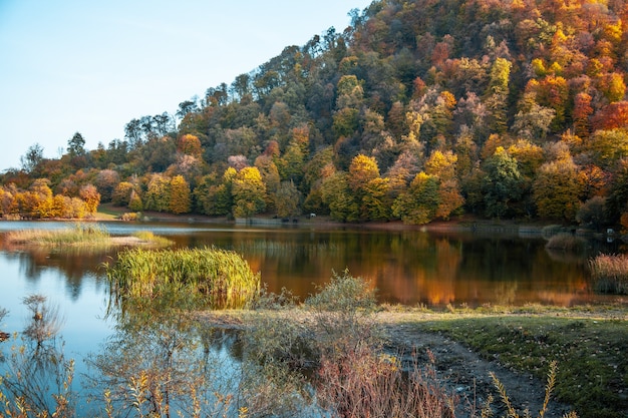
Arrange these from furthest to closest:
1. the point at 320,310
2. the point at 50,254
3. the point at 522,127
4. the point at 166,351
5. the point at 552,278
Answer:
1. the point at 522,127
2. the point at 50,254
3. the point at 552,278
4. the point at 320,310
5. the point at 166,351

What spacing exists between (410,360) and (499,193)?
59.4 m

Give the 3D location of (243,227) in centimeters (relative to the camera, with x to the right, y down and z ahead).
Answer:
(-1006, 257, 7119)

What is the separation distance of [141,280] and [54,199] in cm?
6558

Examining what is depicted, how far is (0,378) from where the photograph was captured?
18.3 ft

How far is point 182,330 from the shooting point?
28.1 feet

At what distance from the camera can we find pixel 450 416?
7.82m

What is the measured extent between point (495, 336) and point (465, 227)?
60.7 m

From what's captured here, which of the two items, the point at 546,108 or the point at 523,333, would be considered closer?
the point at 523,333

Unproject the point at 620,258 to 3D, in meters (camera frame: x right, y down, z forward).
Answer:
(14.75, 2.37, 24.08)

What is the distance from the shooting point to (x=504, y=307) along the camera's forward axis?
18.4 meters

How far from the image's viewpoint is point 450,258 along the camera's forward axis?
1404 inches

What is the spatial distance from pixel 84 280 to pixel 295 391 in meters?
17.7

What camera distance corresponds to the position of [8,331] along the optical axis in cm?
1385

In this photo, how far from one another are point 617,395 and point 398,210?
65.6m

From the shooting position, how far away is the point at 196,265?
1988 centimetres

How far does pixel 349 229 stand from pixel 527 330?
5909 cm

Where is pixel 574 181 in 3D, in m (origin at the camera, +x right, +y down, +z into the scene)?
(30.89, -3.21, 59.38)

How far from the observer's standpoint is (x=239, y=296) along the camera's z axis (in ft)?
66.1

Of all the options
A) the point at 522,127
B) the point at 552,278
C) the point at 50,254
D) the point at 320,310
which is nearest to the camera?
the point at 320,310

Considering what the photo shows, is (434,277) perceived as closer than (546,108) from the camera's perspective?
Yes

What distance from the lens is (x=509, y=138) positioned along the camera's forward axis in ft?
247

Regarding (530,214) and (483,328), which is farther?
(530,214)
